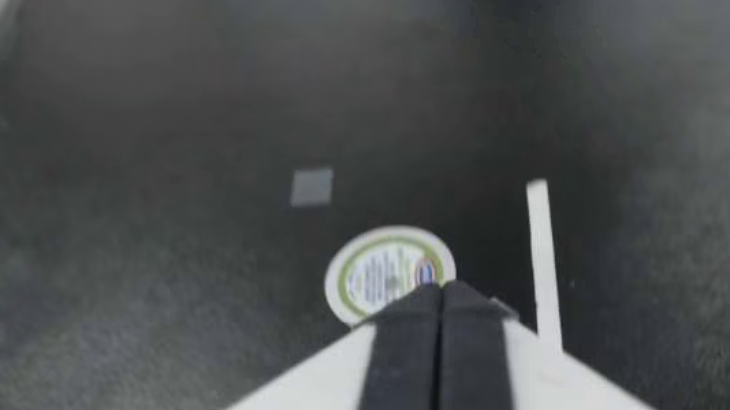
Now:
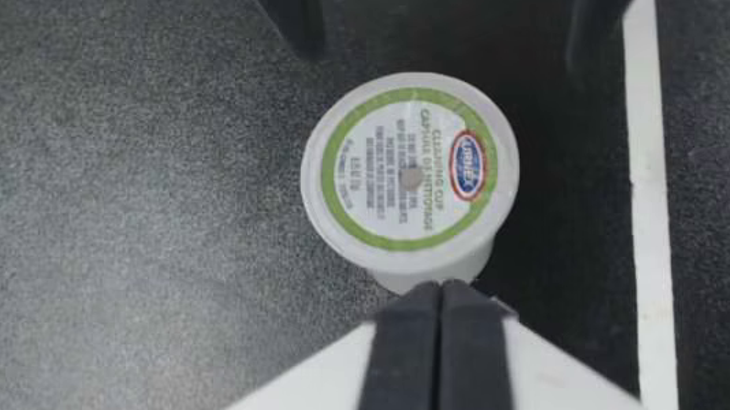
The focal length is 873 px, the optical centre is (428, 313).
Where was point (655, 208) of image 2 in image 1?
[551, 314]
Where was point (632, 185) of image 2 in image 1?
[536, 301]
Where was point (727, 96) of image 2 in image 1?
[594, 248]
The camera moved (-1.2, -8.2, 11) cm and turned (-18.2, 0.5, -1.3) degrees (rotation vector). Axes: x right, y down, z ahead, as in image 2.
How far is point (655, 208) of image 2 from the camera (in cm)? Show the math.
Match in image 1: (551, 314)
Lens distortion: small
Without the rotation = (551, 314) rotated by (18.2, -0.5, 1.3) degrees = (553, 30)
Disparity in y = 30 − 208 = -178 px
Pixels from centre = 30 − 313 = -283 px
Depth = (focal length × move down − pixels from centre × move ahead) ÷ disparity = (873 × (-8.2) − (-283) × 11) ÷ (-178) = (-7158.6 − (-3113)) ÷ (-178) = -4045.6 ÷ (-178) = 22.7 cm
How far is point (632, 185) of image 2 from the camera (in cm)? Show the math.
Match in image 1: (536, 301)
Lens distortion: small
Without the rotation = (536, 301) rotated by (18.2, -0.5, 1.3) degrees = (538, 15)
Disparity in y = 15 − 185 = -170 px
Pixels from centre = 15 − 313 = -298 px
Depth = (focal length × move down − pixels from centre × move ahead) ÷ disparity = (873 × (-8.2) − (-298) × 11) ÷ (-170) = (-7158.6 − (-3278)) ÷ (-170) = -3880.6 ÷ (-170) = 22.8 cm
